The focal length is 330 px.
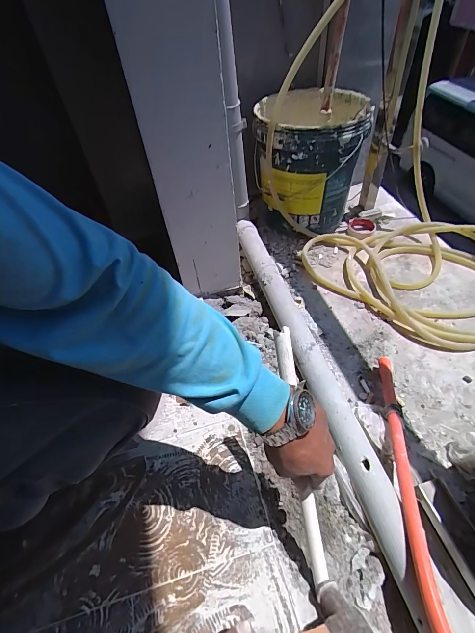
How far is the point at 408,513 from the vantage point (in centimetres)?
46.6

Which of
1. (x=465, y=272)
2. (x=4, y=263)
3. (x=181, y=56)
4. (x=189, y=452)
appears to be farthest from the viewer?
(x=465, y=272)

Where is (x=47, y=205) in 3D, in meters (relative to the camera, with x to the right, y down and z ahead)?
(-0.138, -0.081, 0.238)

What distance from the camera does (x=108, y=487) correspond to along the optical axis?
54.4 cm

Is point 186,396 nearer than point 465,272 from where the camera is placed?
Yes

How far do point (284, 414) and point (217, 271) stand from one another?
489 mm

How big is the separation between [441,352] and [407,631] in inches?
19.92

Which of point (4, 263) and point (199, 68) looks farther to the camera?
point (199, 68)

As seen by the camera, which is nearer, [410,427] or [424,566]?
[424,566]

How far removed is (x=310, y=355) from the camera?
0.649 m

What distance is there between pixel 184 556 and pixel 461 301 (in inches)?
32.43

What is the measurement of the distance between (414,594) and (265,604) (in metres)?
0.195

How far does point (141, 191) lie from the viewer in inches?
38.24

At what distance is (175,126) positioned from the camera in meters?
0.566

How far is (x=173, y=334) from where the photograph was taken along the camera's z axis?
11.88 inches

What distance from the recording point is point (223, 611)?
437mm

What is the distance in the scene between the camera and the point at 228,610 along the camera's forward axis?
0.437 metres

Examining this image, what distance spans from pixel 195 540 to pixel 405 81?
112.3cm

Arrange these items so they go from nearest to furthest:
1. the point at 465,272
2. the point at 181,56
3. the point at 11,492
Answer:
the point at 11,492 < the point at 181,56 < the point at 465,272

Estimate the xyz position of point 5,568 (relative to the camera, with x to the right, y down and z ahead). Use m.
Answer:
(-0.345, 0.375, 0.487)

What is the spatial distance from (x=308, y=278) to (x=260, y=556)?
0.643m

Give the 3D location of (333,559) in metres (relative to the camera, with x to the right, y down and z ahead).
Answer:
(0.142, 0.360, 0.485)

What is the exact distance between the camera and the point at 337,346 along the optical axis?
2.493 ft
